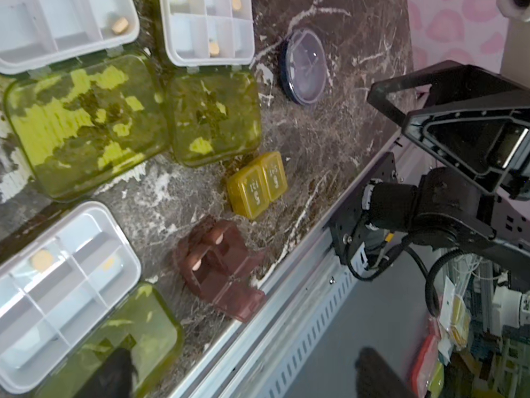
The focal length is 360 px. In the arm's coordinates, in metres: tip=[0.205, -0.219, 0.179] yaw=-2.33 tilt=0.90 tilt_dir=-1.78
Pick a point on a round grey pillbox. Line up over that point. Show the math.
Round grey pillbox: at (302, 65)
Spot straight below the gripper: (43, 251)
Gap right in the image ~ 0.248 m
Gap up in the image ~ 0.131 m
Image right, in the arm's axes = (cos(yaw), sin(yaw)) = (cos(-2.33), sin(-2.33)) = (-0.688, -0.725)
Image up, in the arm's axes = (-sin(yaw), cos(yaw)) = (0.725, -0.688)
Move = gap right * image right + gap up * image up = 0.248 * (-0.688, -0.725) + 0.131 * (0.725, -0.688) = (-0.076, -0.270) m
Goal = tip + move = (0.205, -0.219) + (-0.076, -0.270) = (0.129, -0.489) m
Distance to move = sqrt((-0.076)**2 + (-0.270)**2) = 0.280 m
Lined up to begin with (within 0.02 m)? 0.280 >= 0.02, so no
